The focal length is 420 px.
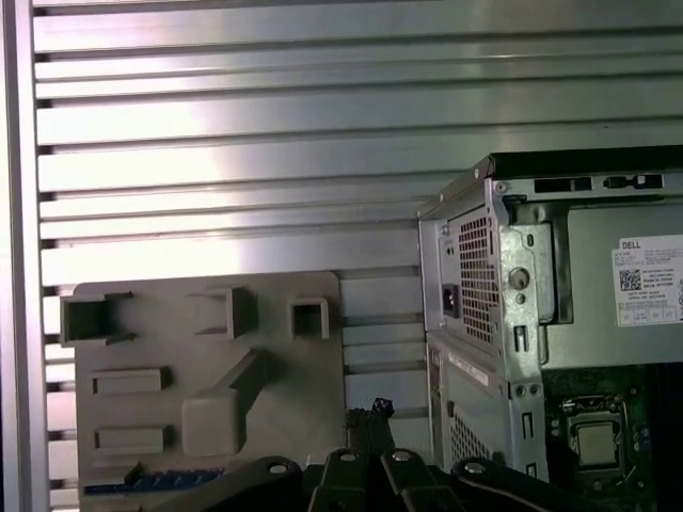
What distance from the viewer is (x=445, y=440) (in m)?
0.293

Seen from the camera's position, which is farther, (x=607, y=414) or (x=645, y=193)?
(x=607, y=414)

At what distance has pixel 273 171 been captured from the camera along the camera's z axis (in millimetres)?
355

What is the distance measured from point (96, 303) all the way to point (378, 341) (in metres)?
0.231

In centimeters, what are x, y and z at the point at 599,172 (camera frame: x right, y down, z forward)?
(11.8, -4.1, 19.1)

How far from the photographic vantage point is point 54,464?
0.344m

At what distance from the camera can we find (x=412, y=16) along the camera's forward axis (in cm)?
36.1

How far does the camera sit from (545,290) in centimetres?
18.8

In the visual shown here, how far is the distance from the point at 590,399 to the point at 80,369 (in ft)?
1.361

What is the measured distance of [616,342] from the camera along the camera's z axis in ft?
0.657

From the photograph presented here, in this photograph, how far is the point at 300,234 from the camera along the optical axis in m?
0.354

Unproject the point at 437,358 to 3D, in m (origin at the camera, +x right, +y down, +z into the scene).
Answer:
(0.071, 0.071, 0.311)

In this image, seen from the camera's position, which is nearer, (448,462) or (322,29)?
(448,462)

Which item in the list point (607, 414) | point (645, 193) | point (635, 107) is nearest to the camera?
point (645, 193)

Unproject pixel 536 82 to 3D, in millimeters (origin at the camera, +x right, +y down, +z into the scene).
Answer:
(170, -155, 362)

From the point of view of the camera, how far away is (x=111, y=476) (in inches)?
12.56

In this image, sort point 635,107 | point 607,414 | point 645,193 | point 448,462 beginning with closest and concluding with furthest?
point 645,193
point 448,462
point 607,414
point 635,107

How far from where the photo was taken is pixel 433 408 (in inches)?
13.11

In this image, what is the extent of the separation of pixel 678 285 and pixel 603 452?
0.200m

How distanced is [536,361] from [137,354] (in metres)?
0.298

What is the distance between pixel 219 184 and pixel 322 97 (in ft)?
0.374

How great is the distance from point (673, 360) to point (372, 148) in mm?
249

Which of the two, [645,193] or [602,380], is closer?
[645,193]
